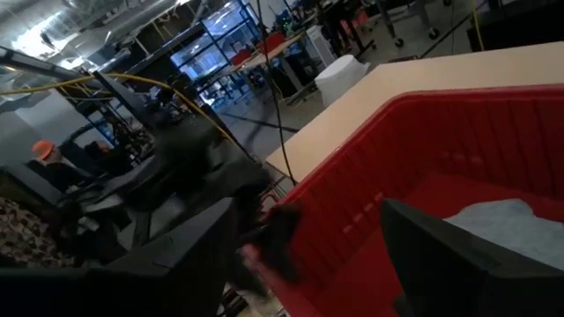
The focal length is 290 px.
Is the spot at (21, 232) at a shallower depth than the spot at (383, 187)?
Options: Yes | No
No
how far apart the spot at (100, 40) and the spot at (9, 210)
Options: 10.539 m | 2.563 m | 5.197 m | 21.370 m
2.563 m
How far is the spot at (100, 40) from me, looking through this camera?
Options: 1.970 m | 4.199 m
4.199 m
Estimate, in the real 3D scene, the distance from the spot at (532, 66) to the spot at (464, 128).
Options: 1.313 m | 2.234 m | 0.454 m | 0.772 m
0.454 m
